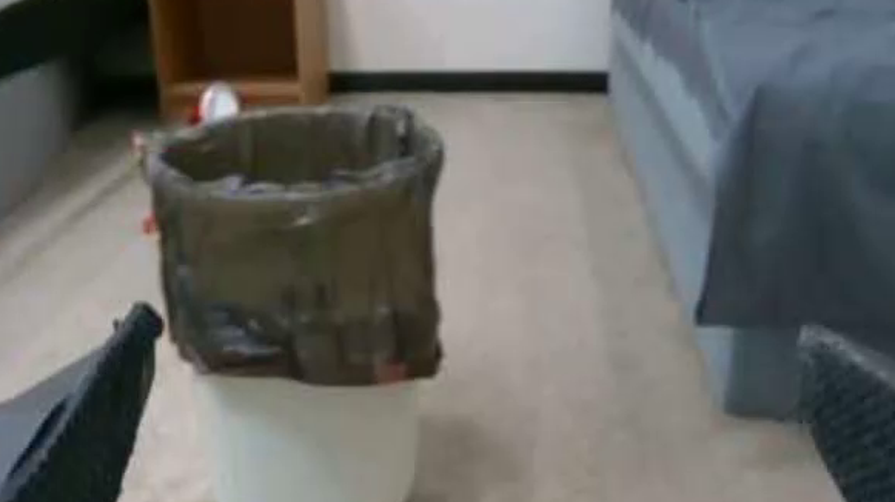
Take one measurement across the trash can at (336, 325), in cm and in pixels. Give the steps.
Physical size: about 21.3 cm
Opposite edges: (178, 349), (438, 311)
Size in the image = sqrt((438 - 178)^2 + (349 - 311)^2) = 263 px
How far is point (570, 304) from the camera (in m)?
1.061
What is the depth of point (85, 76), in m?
1.940
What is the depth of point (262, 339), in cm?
57.9
